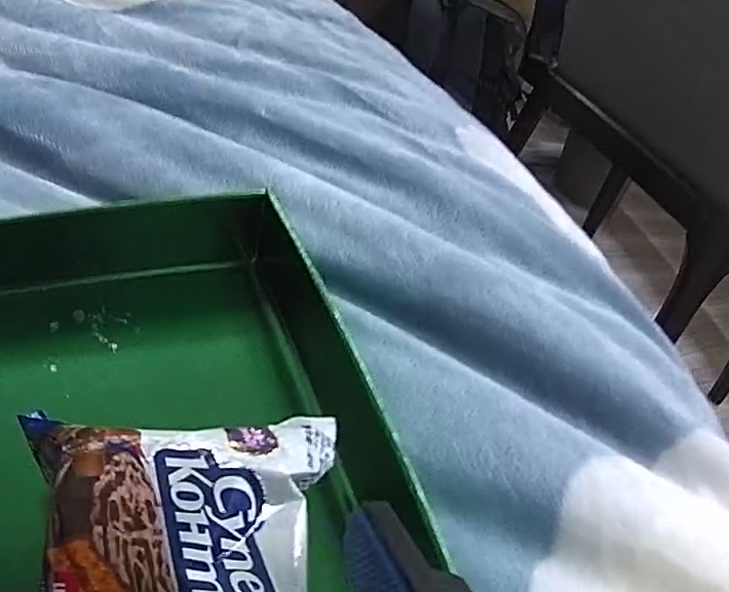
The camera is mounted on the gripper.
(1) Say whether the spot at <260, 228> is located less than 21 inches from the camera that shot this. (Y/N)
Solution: Y
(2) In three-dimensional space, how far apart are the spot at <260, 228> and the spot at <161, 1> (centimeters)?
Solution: ~31.3 centimeters
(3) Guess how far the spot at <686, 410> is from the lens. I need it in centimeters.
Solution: ~25.2 centimeters
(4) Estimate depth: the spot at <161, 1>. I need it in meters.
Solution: ~0.435 meters
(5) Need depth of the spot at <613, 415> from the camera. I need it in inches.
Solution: ~9.2 inches
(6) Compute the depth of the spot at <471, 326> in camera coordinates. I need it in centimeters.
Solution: ~24.1 centimeters
